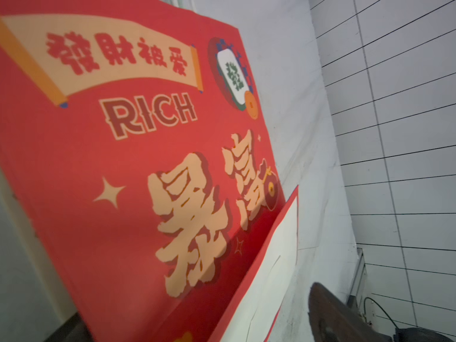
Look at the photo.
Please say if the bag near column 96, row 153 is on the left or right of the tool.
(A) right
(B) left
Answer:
B
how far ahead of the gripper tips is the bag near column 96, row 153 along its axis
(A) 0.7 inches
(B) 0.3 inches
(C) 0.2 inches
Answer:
A
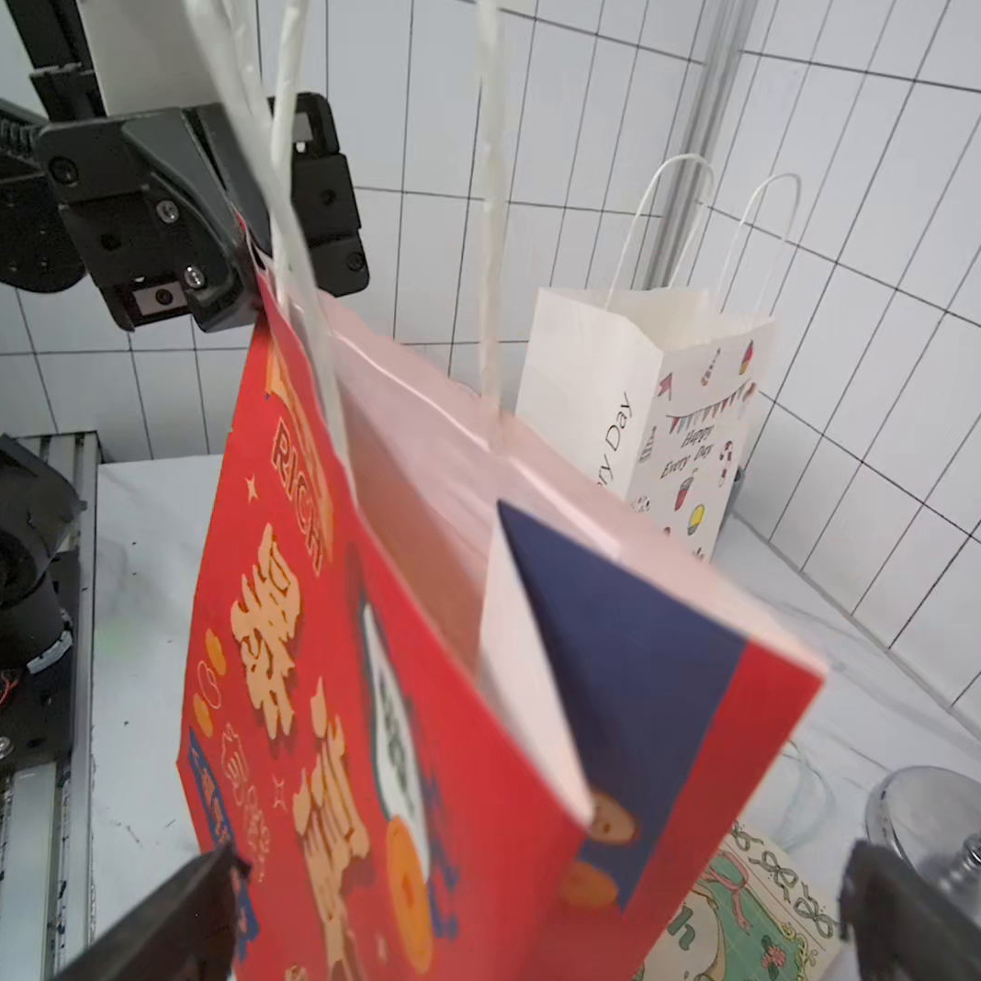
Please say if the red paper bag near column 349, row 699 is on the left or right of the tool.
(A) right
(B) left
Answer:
B
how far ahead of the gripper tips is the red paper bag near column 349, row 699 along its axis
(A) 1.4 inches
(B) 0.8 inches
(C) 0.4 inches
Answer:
A
